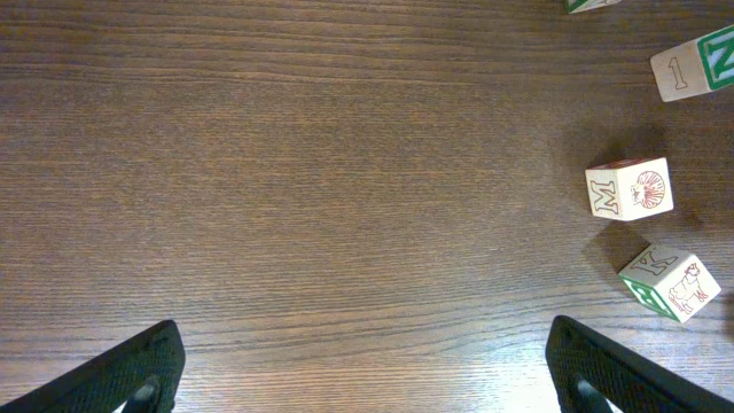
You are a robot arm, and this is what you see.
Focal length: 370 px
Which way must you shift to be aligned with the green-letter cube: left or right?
Right
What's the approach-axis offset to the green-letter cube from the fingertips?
15.1 cm
